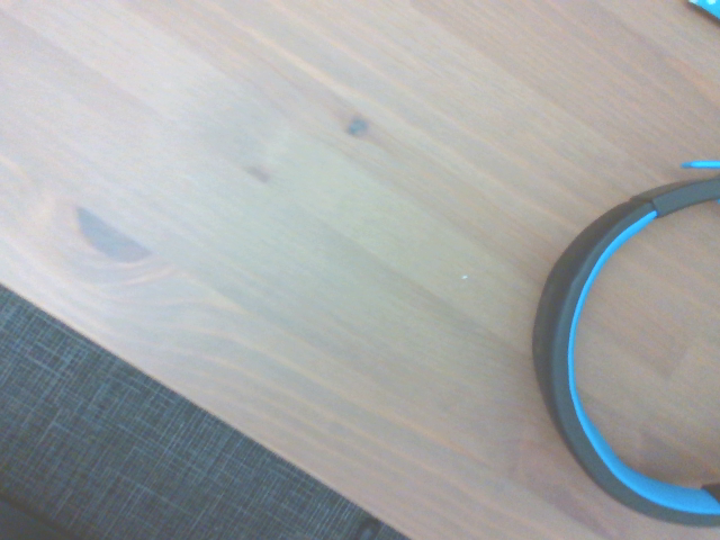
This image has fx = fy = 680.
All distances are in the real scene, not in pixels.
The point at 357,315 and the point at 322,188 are 2 inches apart.
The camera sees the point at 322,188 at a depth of 11 inches.
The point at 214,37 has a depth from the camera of 11 inches.
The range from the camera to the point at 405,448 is 11 inches.
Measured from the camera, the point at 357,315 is 11 inches away.
